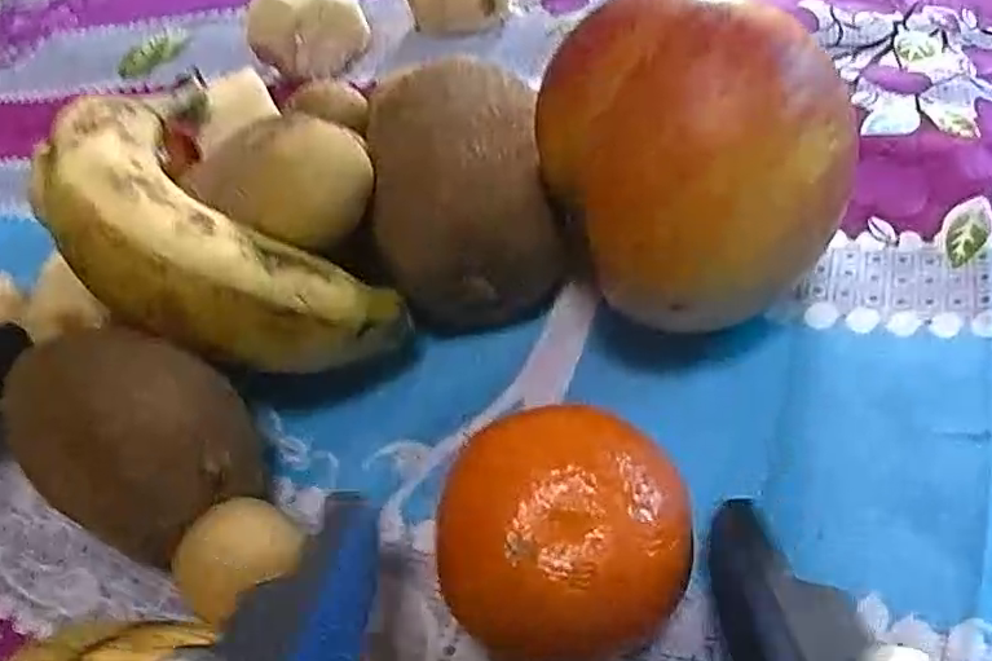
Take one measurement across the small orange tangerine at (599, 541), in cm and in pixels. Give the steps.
Real size ≈ 3.8 cm
Endpoints: (435, 541), (692, 541)
Size in the image = 692 - 435 = 257 px
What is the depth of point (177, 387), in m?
0.133
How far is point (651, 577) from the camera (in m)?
0.106
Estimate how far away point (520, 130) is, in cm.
16.4
